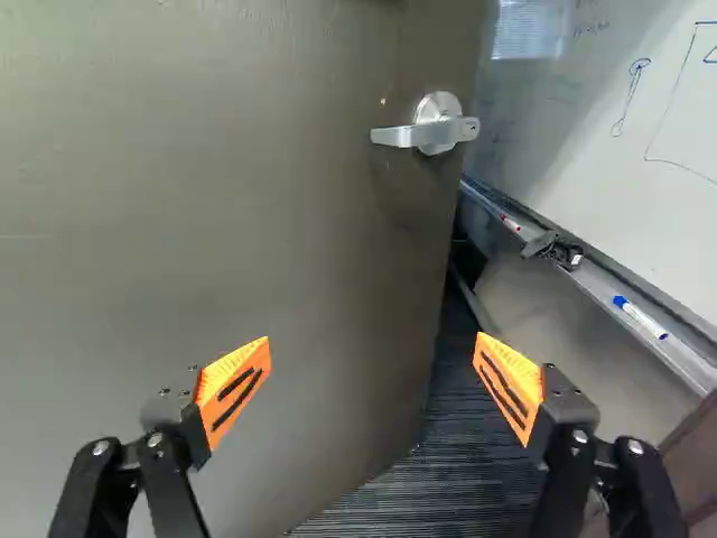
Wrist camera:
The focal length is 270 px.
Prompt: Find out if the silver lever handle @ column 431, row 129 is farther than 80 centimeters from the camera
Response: No

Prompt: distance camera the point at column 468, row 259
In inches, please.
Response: It's 72 inches away.

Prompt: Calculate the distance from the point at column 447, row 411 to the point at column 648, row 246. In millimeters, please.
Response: That's roughly 848 millimeters.

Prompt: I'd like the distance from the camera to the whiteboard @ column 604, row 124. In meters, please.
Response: It's 0.60 meters away.

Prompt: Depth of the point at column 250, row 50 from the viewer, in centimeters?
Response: It's roughly 26 centimeters from the lens.

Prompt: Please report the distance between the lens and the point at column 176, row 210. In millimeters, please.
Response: That's 293 millimeters.

